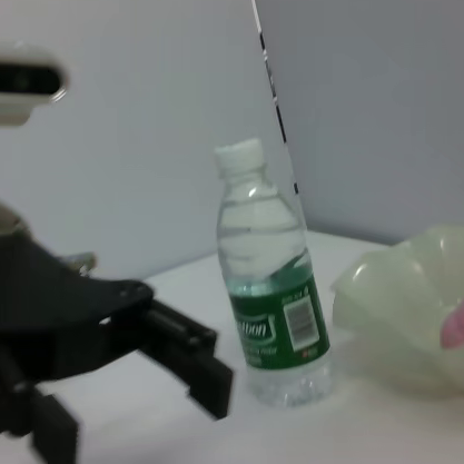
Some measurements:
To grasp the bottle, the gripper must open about 5.6 cm.
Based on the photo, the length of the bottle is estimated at 17.7 cm.
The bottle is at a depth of 42.9 cm.
